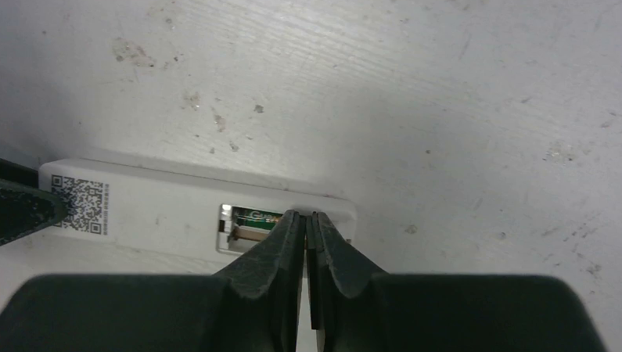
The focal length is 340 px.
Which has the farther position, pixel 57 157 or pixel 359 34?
pixel 57 157

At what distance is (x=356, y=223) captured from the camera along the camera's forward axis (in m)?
0.168

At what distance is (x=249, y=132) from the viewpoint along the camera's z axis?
0.163m

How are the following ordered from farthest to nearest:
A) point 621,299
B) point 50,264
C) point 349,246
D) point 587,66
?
point 50,264 → point 621,299 → point 587,66 → point 349,246

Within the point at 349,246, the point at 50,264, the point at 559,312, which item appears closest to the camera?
the point at 559,312

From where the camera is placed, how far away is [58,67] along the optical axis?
16.4 cm

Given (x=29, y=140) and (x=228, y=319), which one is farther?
(x=29, y=140)

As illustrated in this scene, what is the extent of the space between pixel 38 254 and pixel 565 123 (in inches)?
10.99

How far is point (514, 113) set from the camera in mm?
150

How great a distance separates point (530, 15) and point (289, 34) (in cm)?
10.2

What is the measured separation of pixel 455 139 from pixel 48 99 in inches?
7.88

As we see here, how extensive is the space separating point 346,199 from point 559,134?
0.100 m

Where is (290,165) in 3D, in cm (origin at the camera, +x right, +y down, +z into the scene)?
(-1.0, -0.5, 16.5)

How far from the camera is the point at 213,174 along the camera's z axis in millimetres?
170

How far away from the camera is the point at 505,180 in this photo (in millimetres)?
157

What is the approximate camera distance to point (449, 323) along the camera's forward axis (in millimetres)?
31

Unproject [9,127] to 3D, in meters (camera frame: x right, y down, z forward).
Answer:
(-0.156, -0.025, 0.174)

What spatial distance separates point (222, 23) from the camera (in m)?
0.153

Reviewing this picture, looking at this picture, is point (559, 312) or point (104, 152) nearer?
point (559, 312)

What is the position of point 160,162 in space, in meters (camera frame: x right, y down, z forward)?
(-0.076, -0.007, 0.171)

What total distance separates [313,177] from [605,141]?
132 mm

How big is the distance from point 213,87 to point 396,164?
9.3 cm

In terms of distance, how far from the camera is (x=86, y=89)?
16.6cm
